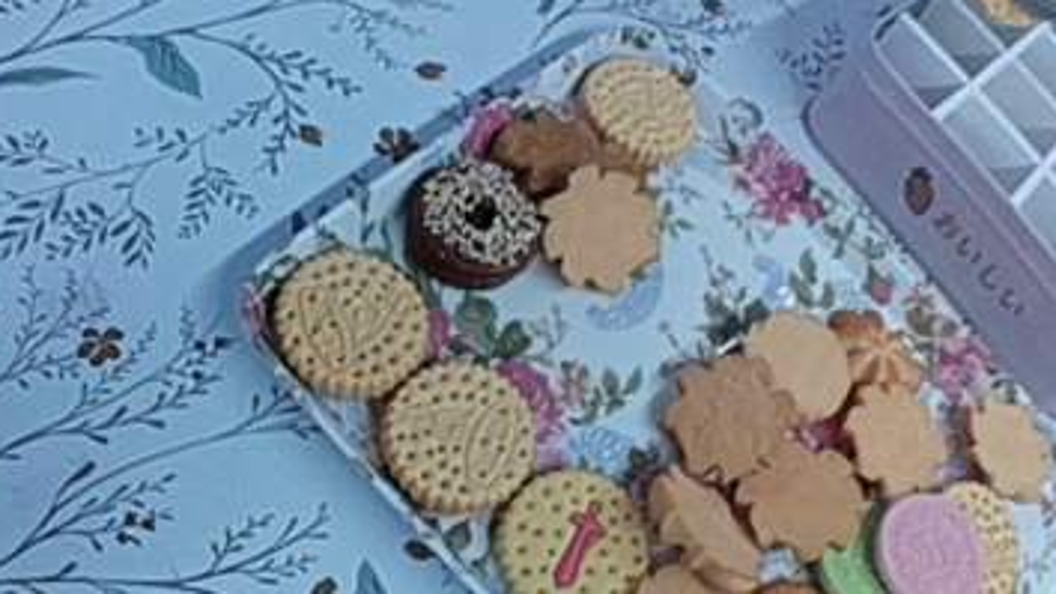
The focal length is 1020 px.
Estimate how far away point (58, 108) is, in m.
0.34
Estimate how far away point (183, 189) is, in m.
0.34
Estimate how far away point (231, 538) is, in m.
0.29
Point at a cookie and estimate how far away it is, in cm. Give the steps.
Position in the image: (353, 317)
Opposite edges: (305, 267), (398, 383)
Apparent size = sqrt((398 - 305)^2 + (383 - 267)^2) = 149 px
Physical size ≈ 4.7 cm
Distance from the camera = focal length * physical size / apparent size = 1020 * 4.7 / 149 = 32.2 cm
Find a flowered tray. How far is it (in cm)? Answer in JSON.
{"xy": [759, 243], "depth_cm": 38.0}
